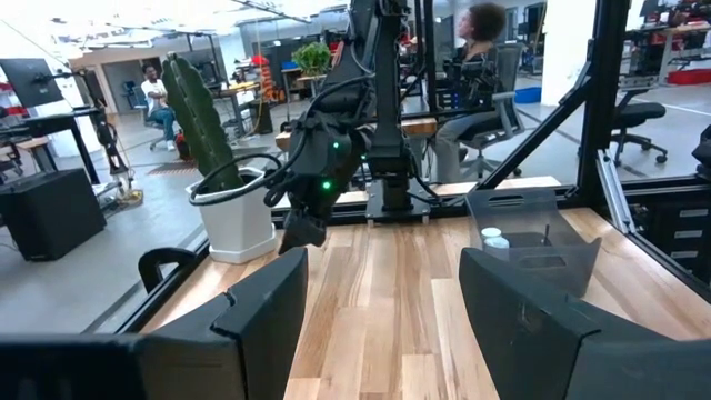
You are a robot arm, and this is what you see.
Operator: Is the white cap at (490, 232) within a radius of 0.77 m around the gripper fingertips?
A) Yes
B) No
Robot: A
